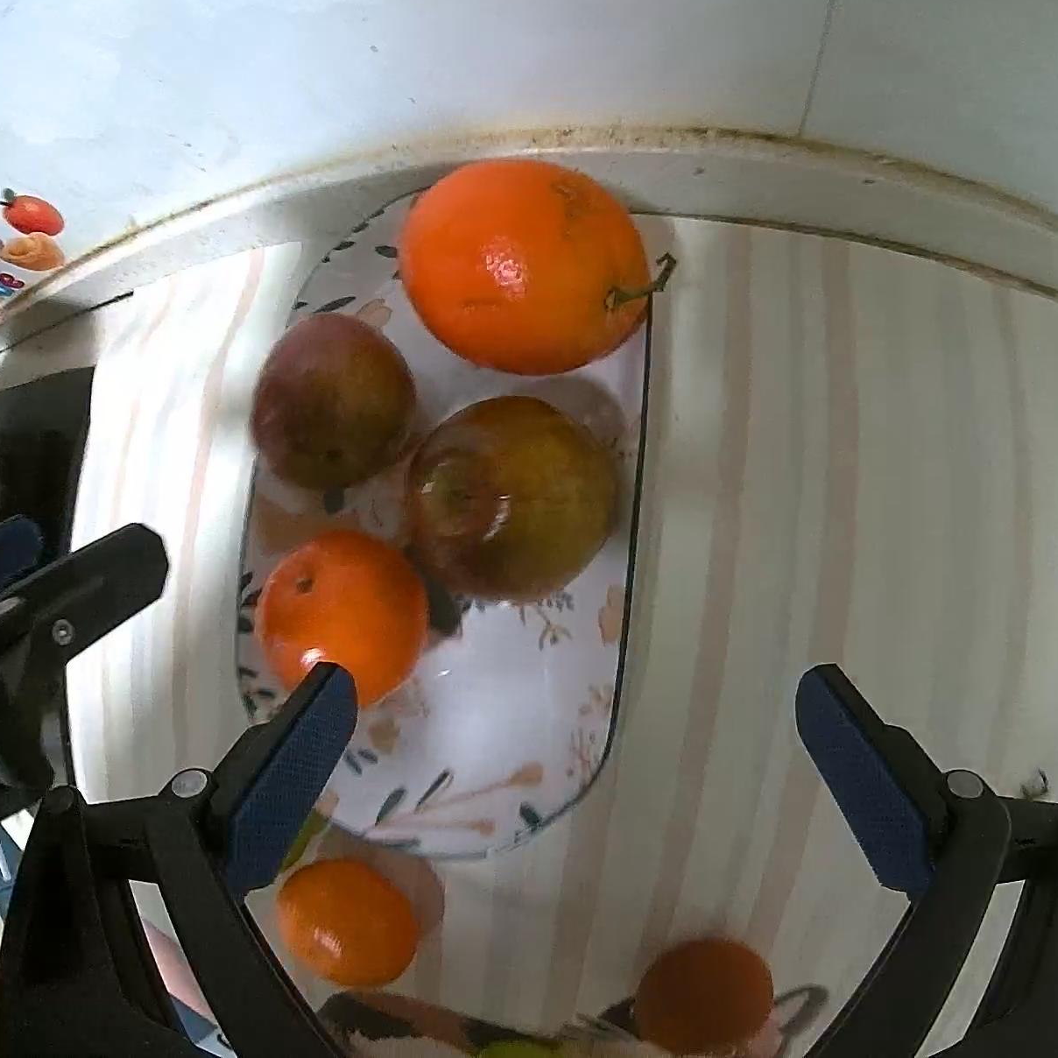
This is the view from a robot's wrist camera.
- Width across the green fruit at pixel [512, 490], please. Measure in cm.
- 5.9 centimeters
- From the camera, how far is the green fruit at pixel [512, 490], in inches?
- 5.7 inches
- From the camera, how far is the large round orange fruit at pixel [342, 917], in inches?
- 6.1 inches
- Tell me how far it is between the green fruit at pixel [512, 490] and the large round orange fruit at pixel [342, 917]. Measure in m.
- 0.182 meters
